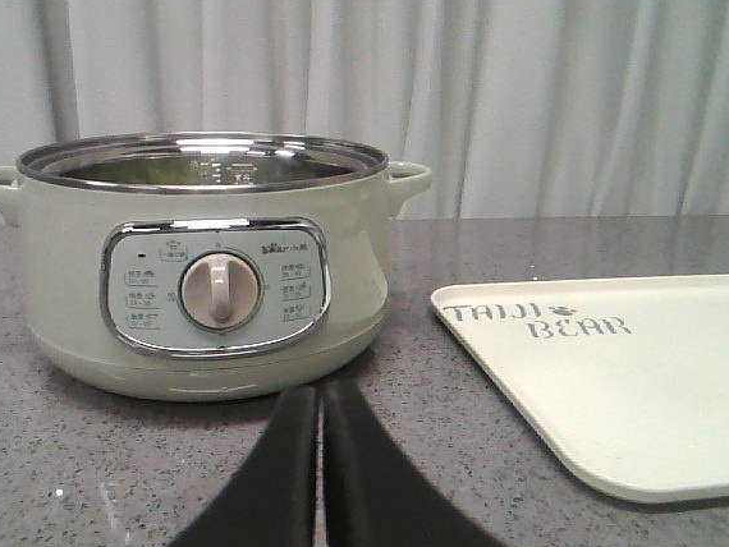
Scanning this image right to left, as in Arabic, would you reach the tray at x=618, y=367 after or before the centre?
before
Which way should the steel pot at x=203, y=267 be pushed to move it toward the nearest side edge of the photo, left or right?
left
